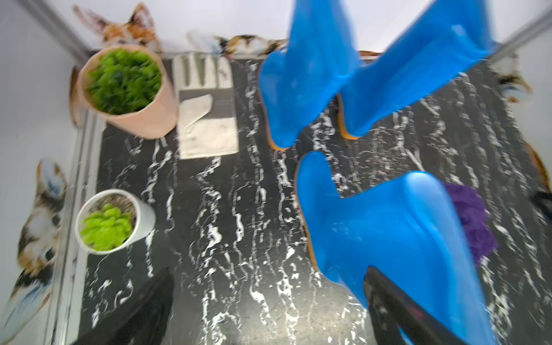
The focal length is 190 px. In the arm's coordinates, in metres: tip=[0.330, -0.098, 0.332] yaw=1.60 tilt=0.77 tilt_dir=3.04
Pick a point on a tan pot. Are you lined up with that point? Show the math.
Tan pot: at (128, 89)
Going straight down, the gripper lands at: (250, 242)
Offset right in the picture ~ -0.216 m
Offset up in the picture ~ 0.237 m
Picture right, in the arm's axes = (cos(yaw), sin(yaw)) = (cos(1.60), sin(1.60)) = (-0.029, 1.000)
Picture up, in the arm's axes = (-sin(yaw), cos(yaw)) = (-1.000, -0.029)
Move = offset right * picture right + offset up * picture up = -0.216 * (-0.029, 1.000) + 0.237 * (-1.000, -0.029) = (-0.231, -0.223) m
Target = tip + move = (0.330, -0.098) + (-0.231, -0.223) = (0.099, -0.321) m
Distance to move = sqrt((-0.231)**2 + (-0.223)**2) = 0.321 m
Lined up (within 0.02 m)? 0.321 >= 0.02, so no
